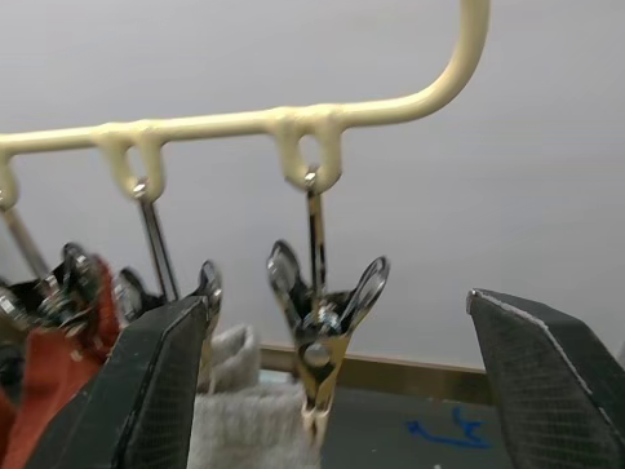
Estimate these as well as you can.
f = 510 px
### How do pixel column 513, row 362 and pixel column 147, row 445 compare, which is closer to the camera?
Pixel column 147, row 445

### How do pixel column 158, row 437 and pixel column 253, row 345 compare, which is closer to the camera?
Pixel column 158, row 437

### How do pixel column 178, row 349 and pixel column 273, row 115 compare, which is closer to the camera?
Pixel column 178, row 349

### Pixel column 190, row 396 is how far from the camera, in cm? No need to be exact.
9 centimetres

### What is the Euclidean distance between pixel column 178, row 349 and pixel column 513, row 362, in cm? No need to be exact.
6 centimetres

